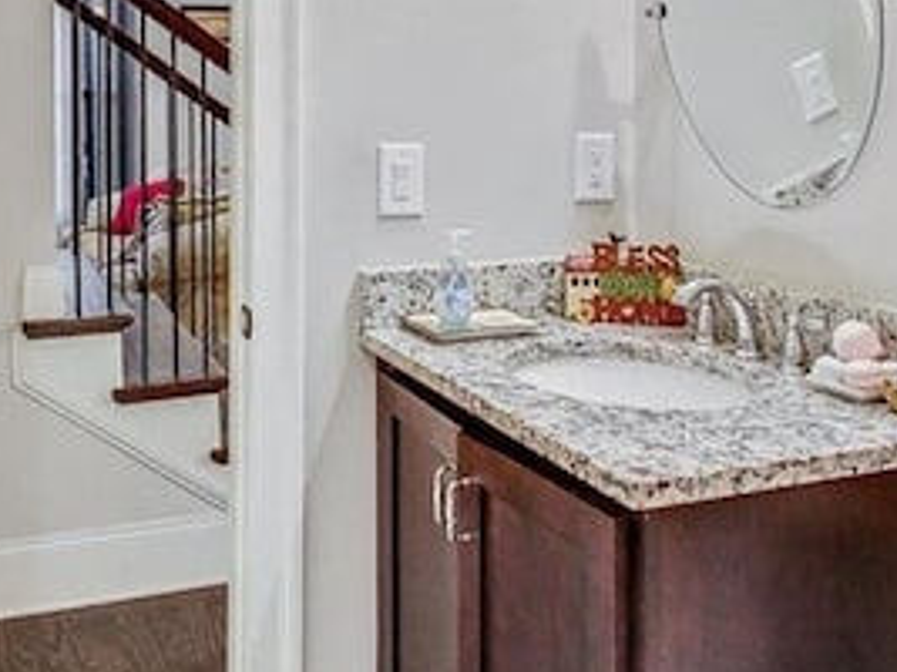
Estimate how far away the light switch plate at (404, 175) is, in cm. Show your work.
Opposite edges: (401, 141), (401, 219)
Physical size ≈ 13.8 cm
Size in the image = 219 − 141 = 78 px
Focal length ≈ 1080 px
Distance = focal length × physical size / size in the image = 1080 × 13.8 / 78 = 191.1 cm
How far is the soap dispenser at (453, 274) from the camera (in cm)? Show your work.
Opposite edges: (448, 232), (459, 330)
Physical size ≈ 16.7 cm
Size in the image = √((459 − 448)² + (330 − 232)²) = 99 px
Distance = focal length × physical size / size in the image = 1080 × 16.7 / 99 = 182.2 cm
